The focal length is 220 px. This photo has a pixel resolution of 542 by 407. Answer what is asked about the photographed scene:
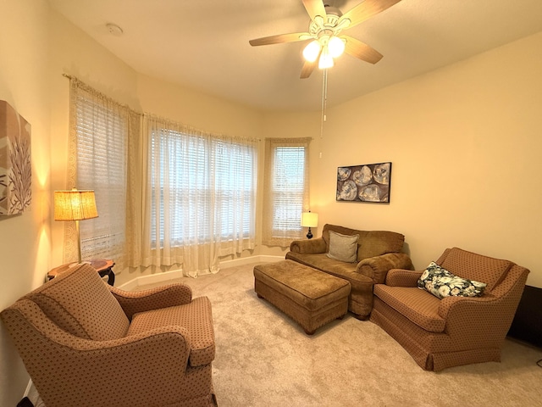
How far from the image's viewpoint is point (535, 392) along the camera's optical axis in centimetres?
154

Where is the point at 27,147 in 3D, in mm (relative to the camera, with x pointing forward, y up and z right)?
(1371, 345, -1515)

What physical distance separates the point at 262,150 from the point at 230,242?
5.86 feet

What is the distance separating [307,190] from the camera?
4.06 metres

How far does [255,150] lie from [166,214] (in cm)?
186

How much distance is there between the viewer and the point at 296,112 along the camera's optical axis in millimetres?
4070

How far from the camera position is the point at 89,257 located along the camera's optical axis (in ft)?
7.52

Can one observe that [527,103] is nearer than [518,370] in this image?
No

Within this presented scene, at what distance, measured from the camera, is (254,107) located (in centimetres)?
394

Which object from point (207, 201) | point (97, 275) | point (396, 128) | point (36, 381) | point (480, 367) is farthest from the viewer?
point (207, 201)

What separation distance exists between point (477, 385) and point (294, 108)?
395 cm

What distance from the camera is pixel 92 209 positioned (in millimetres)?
1881

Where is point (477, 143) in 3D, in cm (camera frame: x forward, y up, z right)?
(233, 63, 218)

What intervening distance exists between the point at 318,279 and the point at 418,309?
3.01 feet

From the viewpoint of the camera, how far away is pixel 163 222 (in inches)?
124

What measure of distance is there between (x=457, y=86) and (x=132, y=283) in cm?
459

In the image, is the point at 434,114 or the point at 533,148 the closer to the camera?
the point at 533,148

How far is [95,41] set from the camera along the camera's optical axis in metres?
2.25

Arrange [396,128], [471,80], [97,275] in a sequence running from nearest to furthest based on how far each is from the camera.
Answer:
1. [97,275]
2. [471,80]
3. [396,128]

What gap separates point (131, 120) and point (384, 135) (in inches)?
133

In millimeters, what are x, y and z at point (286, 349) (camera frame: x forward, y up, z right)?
(1912, -1268, 136)

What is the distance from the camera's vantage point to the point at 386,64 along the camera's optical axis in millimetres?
2506
